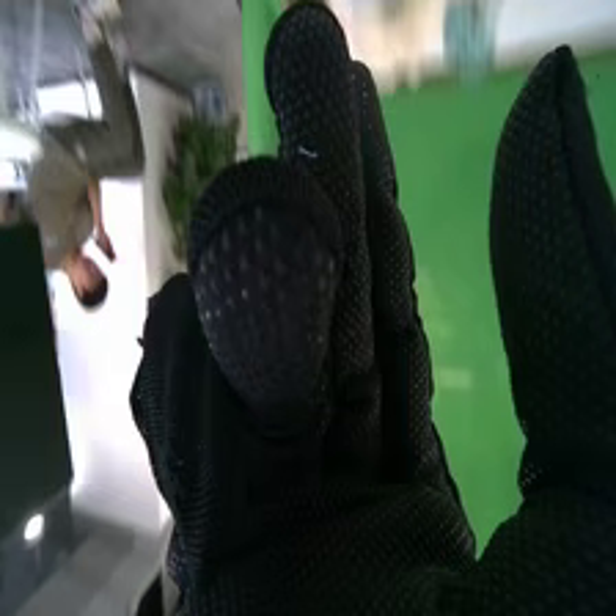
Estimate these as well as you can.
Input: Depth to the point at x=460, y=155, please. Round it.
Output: It's about 1.14 metres away.
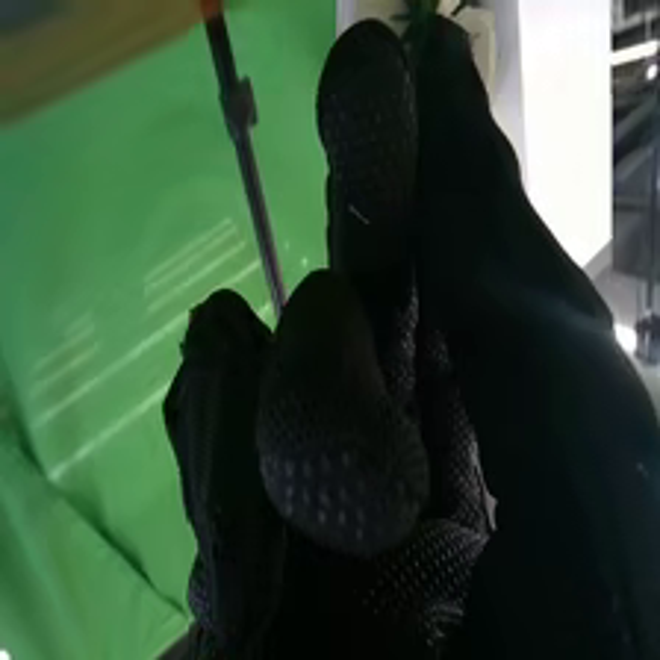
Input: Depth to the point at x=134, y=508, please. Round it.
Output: It's about 1.19 metres away.
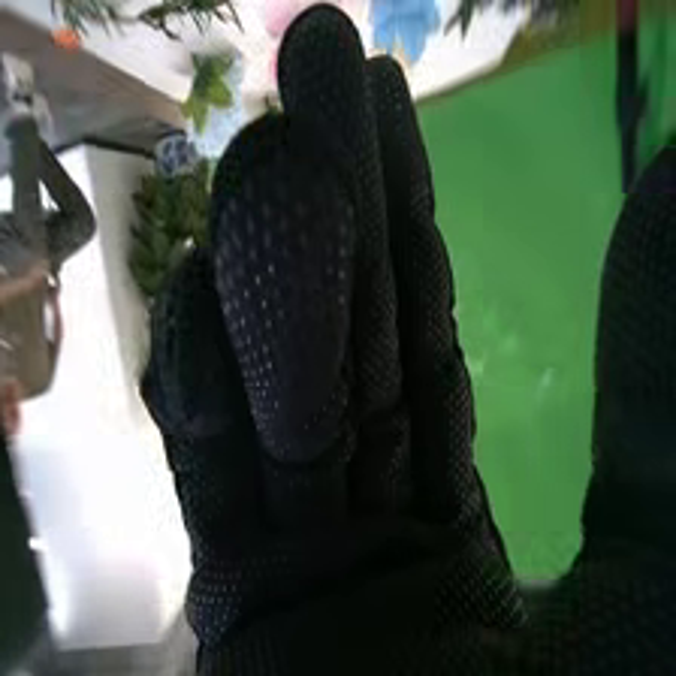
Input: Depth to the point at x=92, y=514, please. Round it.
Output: It's about 2.71 metres away.
